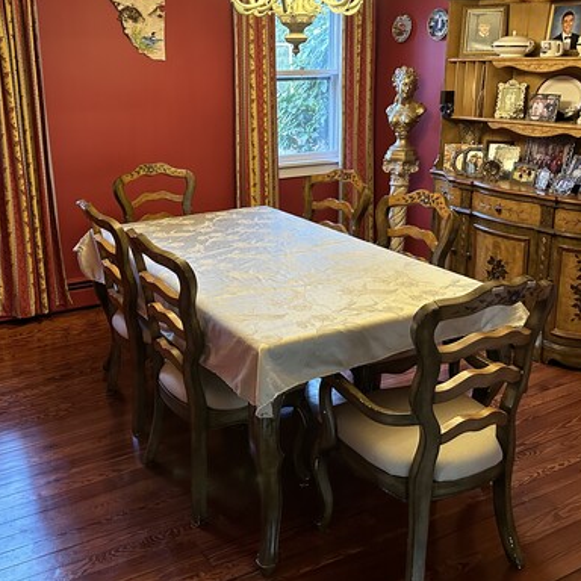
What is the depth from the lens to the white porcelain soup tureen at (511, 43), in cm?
372.6
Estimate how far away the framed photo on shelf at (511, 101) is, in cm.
389.3
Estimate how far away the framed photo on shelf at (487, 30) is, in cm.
403.1
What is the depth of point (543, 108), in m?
3.701
